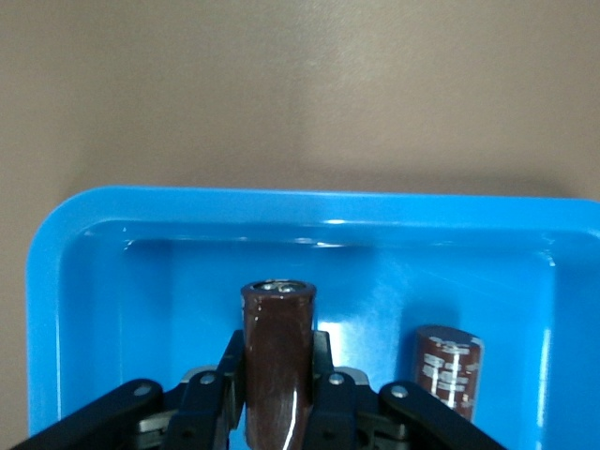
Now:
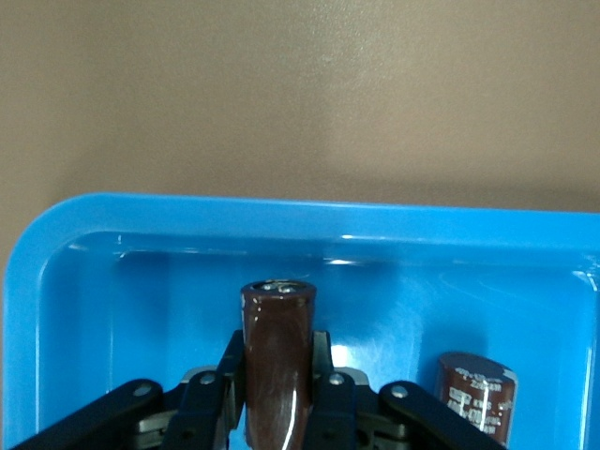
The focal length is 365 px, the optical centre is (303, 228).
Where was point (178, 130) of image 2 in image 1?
[178, 129]
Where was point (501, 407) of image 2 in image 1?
[469, 368]
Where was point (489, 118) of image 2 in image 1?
[458, 115]
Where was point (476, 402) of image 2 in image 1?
[448, 365]
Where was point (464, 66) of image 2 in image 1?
[435, 68]
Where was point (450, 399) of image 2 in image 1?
[425, 364]
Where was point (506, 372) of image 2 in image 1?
[474, 339]
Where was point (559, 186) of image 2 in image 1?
[520, 175]
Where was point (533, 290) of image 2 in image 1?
[499, 267]
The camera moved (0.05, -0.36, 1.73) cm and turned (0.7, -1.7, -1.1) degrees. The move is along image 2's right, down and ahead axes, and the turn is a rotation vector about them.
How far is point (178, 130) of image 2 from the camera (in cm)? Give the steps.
Same point in image 1: (178, 129)
Lens distortion: small
Without the rotation = (178, 129) rotated by (-0.7, 1.7, 1.1) degrees = (192, 132)
Disparity in x = 192 − 178 = 14 px
Pixels from centre = 192 − 303 = -111 px
Depth = (focal length × move right − pixels from centre × move ahead) ÷ disparity = (365 × 0.05 − (-111) × 1.73) ÷ 14 = (18.25 − (-192.03)) ÷ 14 = 210.28 ÷ 14 = 15.0 cm
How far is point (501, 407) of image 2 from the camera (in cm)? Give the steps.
Same point in image 1: (469, 368)
Lens distortion: small
Without the rotation = (469, 368) rotated by (-0.7, 1.7, 1.1) degrees = (480, 378)
Disparity in y = 378 − 407 = -29 px
Pixels from centre = 378 − 228 = 150 px
Depth = (focal length × move down − pixels from centre × move ahead) ÷ disparity = (365 × (-0.36) − 150 × 1.73) ÷ (-29) = (-131.4 − 259.5) ÷ (-29) = -390.9 ÷ (-29) = 13.5 cm
